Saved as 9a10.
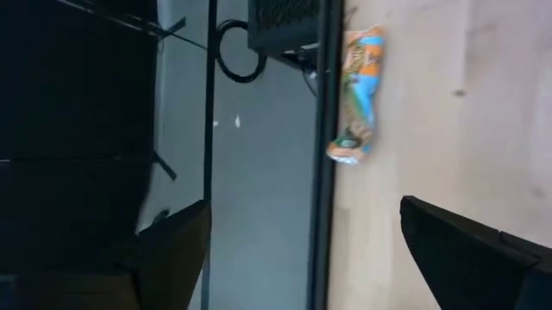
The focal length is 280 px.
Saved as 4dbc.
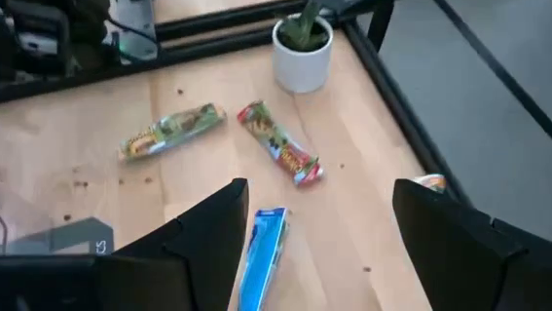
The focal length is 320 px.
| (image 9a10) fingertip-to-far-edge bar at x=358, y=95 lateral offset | right 6.5cm |
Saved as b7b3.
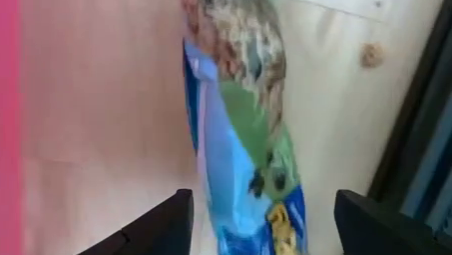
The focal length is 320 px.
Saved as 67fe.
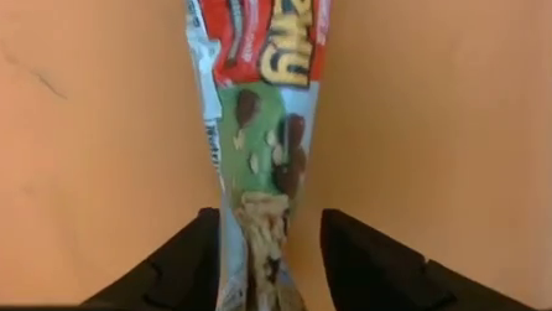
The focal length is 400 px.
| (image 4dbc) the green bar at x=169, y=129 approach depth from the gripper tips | 26.0cm |
